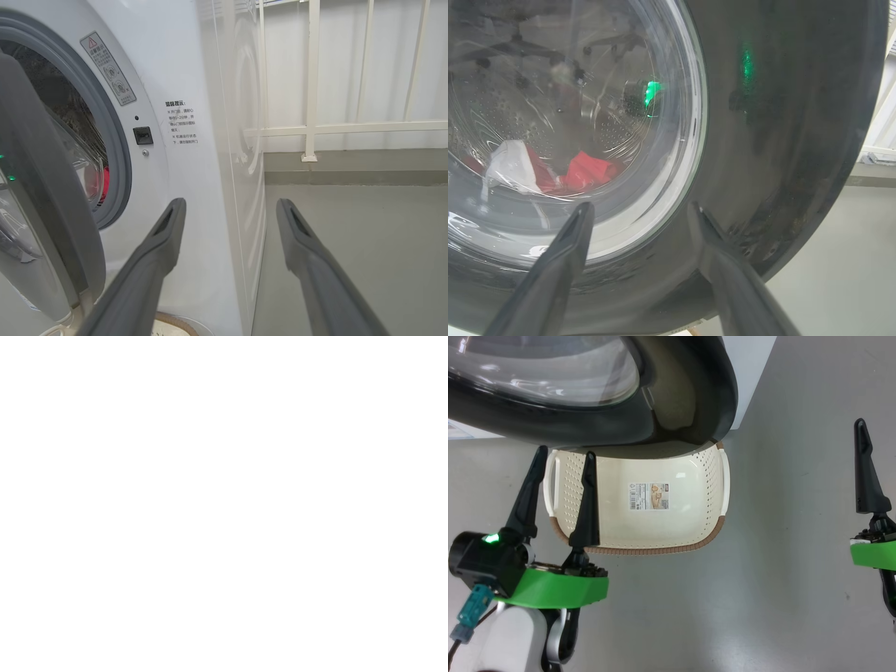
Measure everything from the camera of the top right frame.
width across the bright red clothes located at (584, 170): 0.065 m
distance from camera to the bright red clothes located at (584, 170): 0.350 m
